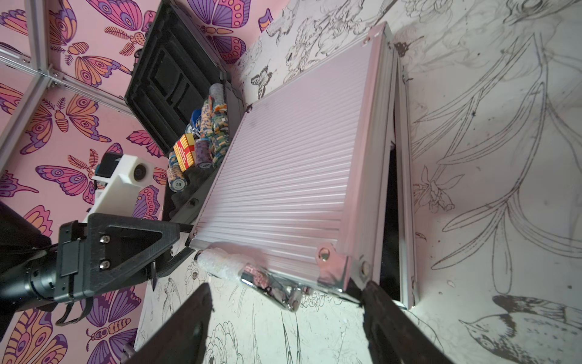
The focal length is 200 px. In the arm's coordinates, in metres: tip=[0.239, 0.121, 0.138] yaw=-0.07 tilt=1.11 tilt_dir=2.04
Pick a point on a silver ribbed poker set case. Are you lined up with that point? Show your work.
Silver ribbed poker set case: at (294, 207)
Spot straight below the gripper: (316, 292)
Offset right in the image ≈ -0.025 m
Offset up in the image ≈ 0.050 m
Image right, in the arm's axes = (cos(yaw), sin(yaw)) = (cos(-0.07), sin(-0.07)) = (0.998, -0.070)
Image up, in the arm's axes = (-sin(yaw), cos(yaw)) = (0.070, 0.998)
Move = offset right * image right + offset up * image up = -0.025 * (0.998, -0.070) + 0.050 * (0.070, 0.998) = (-0.021, 0.052) m
Goal = tip + move = (0.239, 0.121) + (-0.021, 0.052) = (0.218, 0.173) m
Length of the move = sqrt((-0.021)^2 + 0.052^2) = 0.056 m
Lined up (within 0.02 m)? 0.056 >= 0.02, so no
